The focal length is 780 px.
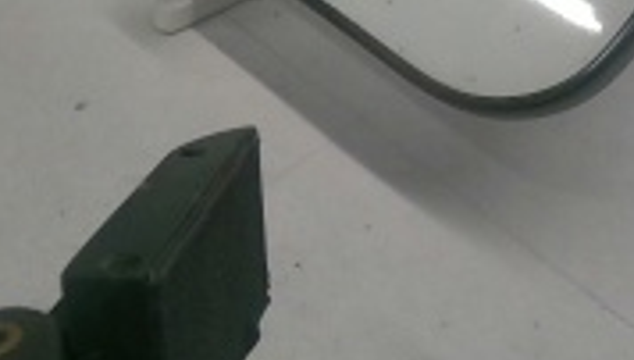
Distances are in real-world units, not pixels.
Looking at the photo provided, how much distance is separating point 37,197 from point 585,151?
0.129 m

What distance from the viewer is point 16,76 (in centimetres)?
20.7

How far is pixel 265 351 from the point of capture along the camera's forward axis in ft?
0.514

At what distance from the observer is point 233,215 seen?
92 millimetres

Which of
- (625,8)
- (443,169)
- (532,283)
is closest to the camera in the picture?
(625,8)

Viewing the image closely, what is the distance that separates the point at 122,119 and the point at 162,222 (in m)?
0.122

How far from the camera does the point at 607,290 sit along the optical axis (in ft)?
0.531

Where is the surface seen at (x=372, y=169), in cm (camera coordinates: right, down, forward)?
(1.4, -0.3, 18.5)

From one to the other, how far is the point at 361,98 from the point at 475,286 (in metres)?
0.061

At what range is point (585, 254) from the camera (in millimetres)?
168

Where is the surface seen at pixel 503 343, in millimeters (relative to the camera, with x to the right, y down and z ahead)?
(38, 33, 155)

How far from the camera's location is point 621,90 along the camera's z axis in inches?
7.84

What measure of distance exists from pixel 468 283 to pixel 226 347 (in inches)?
3.38

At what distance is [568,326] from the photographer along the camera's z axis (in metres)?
0.157

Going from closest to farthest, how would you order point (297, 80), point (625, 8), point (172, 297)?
point (172, 297), point (625, 8), point (297, 80)

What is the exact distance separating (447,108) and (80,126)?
0.090 m

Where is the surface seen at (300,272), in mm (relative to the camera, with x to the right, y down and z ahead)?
(-3, 20, 168)

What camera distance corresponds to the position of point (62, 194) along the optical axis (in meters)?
0.183

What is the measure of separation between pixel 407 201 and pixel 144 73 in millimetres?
79

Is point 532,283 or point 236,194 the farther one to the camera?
point 532,283

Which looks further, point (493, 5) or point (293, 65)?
point (293, 65)

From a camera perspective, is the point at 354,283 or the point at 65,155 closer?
the point at 354,283

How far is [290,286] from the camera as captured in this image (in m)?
0.166
